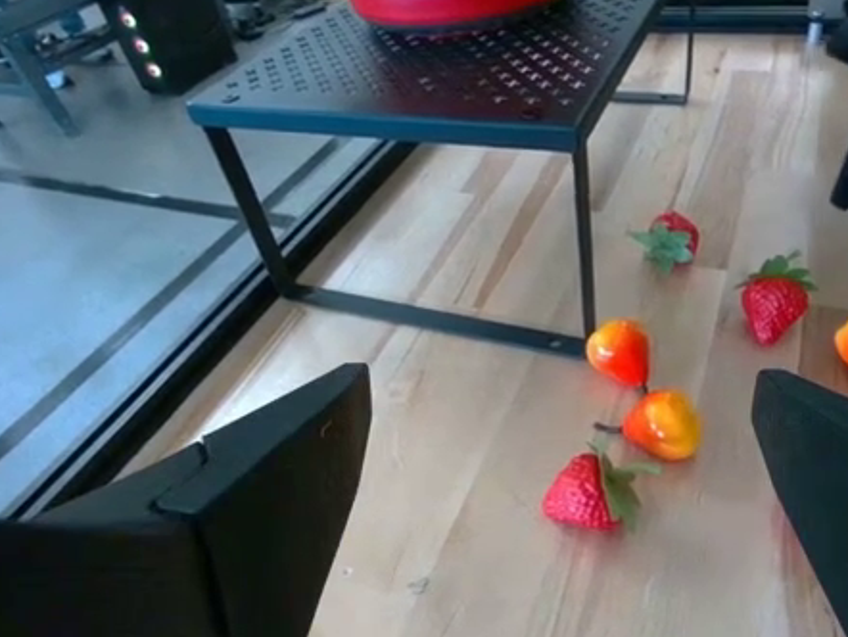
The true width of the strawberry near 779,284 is 4.1 centimetres.
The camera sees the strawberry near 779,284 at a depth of 32.4 centimetres.
